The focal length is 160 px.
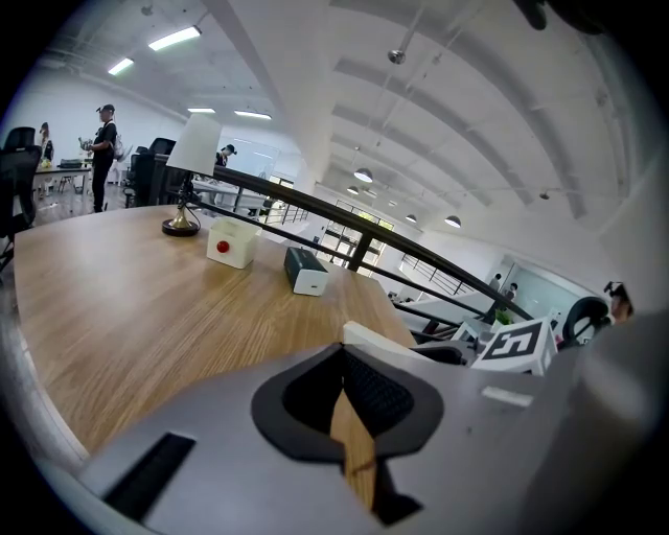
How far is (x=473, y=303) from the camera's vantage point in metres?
2.440

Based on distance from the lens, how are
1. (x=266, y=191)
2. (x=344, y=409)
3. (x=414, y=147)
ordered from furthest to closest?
(x=414, y=147), (x=266, y=191), (x=344, y=409)

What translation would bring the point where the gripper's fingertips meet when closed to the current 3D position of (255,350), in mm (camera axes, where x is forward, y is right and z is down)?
(98, -130, 75)

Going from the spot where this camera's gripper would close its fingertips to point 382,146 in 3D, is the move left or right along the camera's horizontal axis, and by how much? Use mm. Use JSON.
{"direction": "right", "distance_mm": 1291}

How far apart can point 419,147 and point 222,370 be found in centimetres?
494.8

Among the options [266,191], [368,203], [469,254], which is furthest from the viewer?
[368,203]

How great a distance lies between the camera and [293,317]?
0.314 m

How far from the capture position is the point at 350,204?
19.958 ft

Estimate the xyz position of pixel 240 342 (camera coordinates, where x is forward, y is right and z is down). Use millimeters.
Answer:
(208, -147, 118)

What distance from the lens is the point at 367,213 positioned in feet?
20.115

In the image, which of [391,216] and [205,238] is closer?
[205,238]

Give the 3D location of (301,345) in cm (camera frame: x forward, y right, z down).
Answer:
(25.6, -6.1, 13.9)

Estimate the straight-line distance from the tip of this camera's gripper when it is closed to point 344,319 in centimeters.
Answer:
28.2

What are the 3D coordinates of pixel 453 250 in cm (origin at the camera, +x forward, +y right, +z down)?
(501.7, 429.0, -58.5)

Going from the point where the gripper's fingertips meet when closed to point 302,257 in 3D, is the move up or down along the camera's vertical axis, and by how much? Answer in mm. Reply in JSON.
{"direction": "up", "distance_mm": 78}

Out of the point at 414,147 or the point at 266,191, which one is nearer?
the point at 266,191

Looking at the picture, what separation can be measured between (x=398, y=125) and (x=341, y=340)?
4532 mm

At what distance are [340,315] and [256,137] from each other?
5.792 meters

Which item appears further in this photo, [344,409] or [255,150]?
[255,150]

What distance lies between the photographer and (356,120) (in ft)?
10.415

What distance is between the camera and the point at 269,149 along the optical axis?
3993mm

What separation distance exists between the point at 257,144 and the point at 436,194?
6.011 m

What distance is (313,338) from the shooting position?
283 mm

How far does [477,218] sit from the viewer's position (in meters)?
4.265

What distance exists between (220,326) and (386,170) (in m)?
5.832

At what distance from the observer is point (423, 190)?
4787 millimetres

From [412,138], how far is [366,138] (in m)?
1.312
